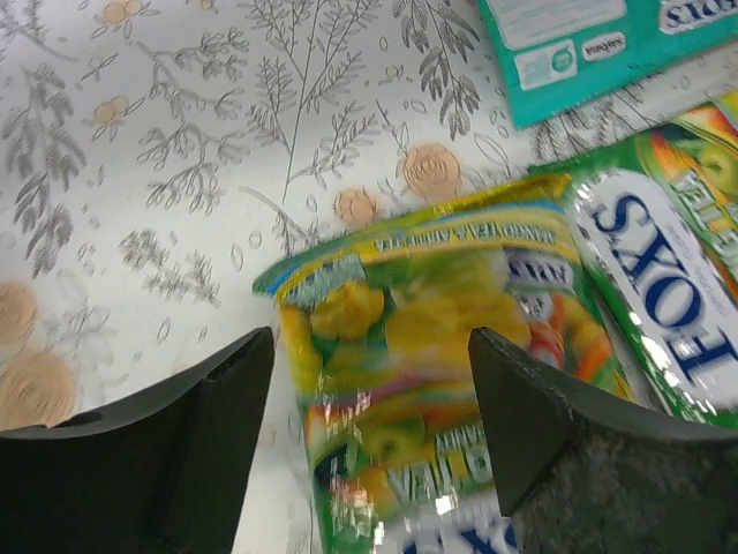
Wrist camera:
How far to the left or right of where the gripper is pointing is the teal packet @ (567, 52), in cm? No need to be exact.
9 to the right
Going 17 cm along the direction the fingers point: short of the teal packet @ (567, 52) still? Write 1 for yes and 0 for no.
0
